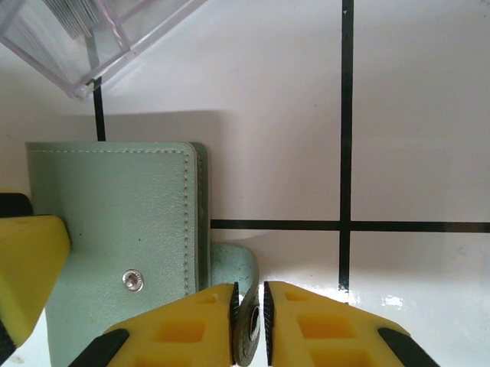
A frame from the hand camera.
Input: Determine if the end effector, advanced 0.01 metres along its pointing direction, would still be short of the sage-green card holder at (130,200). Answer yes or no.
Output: Yes
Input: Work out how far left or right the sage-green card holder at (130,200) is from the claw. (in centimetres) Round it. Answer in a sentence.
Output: Centering the tool tip on the sage-green card holder at (130,200) calls for a sideways translation of 4 centimetres left.
